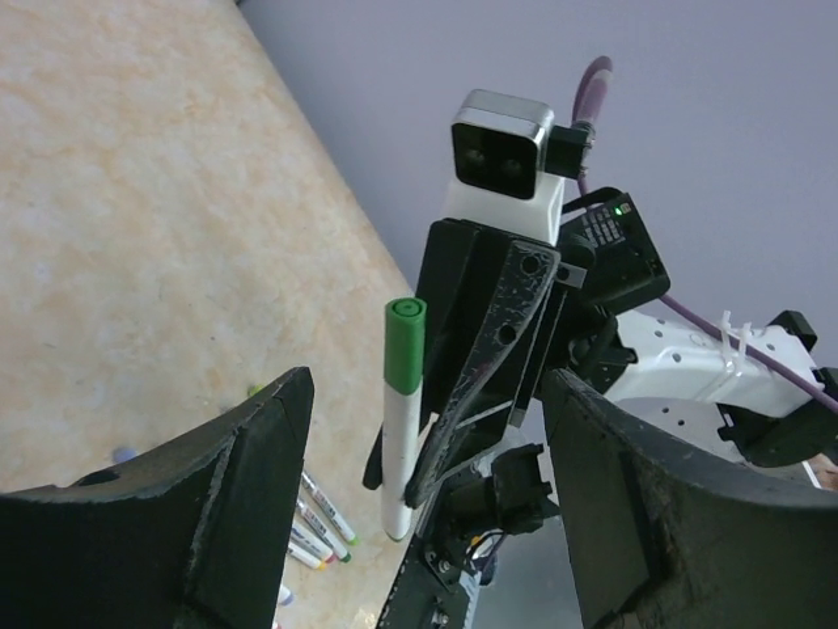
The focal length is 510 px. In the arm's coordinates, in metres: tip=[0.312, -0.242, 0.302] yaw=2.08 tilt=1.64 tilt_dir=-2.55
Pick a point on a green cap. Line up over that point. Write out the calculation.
Green cap: at (406, 313)
Spot straight below the gripper: (26, 591)
Error right in the picture ~ -0.016 m, ignoring height (the point only appears right of the landing spot because of the viewpoint)
Error up in the picture ~ 0.012 m
Picture right, in the arm's axes = (cos(yaw), sin(yaw)) = (cos(2.08), sin(2.08)) = (-0.487, 0.873)
Picture up, in the arm's axes = (-sin(yaw), cos(yaw)) = (-0.873, -0.487)
Move = error right * picture right + error up * picture up = -0.016 * (-0.487, 0.873) + 0.012 * (-0.873, -0.487) = (-0.003, -0.020) m
Goal = tip + move = (0.312, -0.242) + (-0.003, -0.020) = (0.309, -0.262) m
Distance to move = sqrt((-0.003)**2 + (-0.020)**2) = 0.02022 m
Lined up already (within 0.02 m)? 0.02022 >= 0.02, so no
